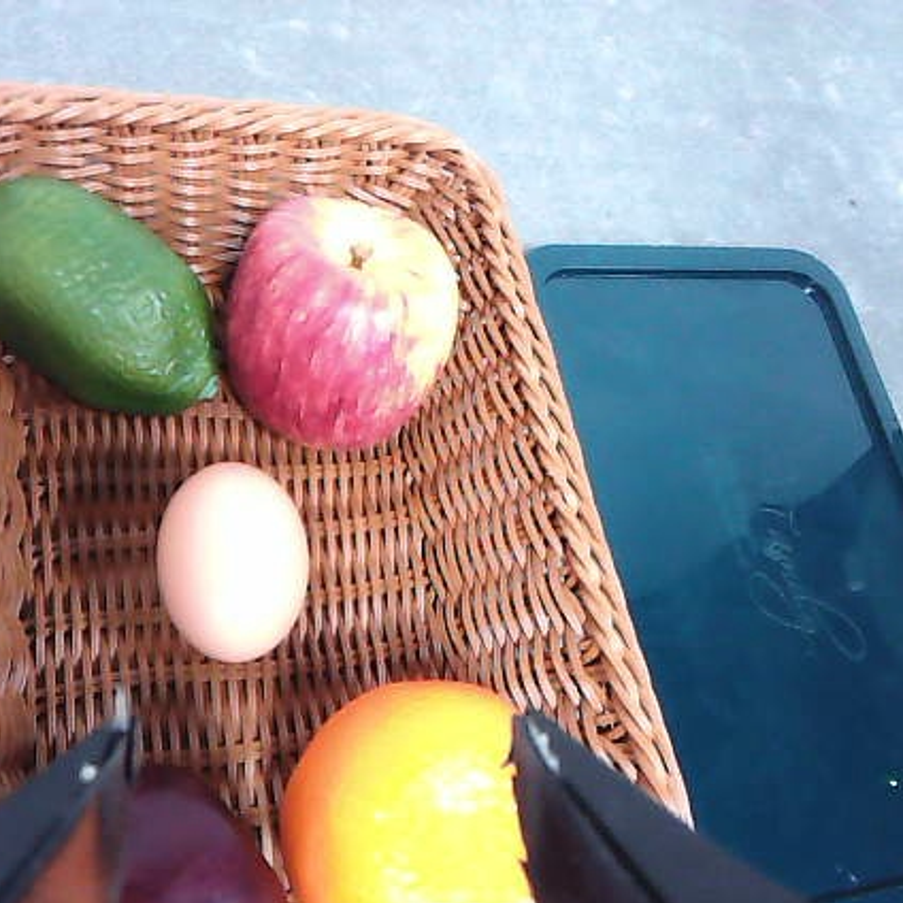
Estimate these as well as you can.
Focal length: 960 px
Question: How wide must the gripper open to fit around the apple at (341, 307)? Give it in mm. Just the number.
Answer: 67

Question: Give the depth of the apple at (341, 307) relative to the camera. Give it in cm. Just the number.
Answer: 26.9

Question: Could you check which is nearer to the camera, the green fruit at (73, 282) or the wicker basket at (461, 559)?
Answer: green fruit

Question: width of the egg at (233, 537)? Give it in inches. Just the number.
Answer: 1.7

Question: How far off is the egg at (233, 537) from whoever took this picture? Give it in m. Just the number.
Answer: 0.267

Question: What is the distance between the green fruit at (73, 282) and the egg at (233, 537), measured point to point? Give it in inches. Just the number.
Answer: 3.3

